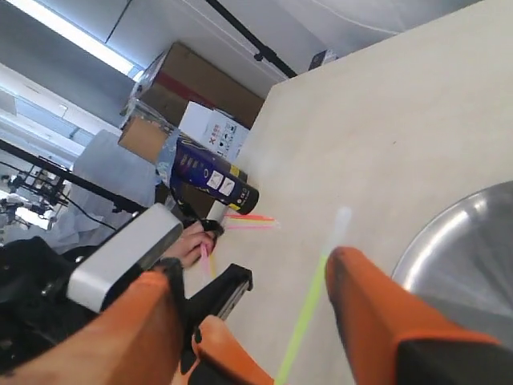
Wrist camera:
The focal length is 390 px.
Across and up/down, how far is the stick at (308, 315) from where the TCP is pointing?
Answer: I'd say 6.6 centimetres right and 25.8 centimetres down.
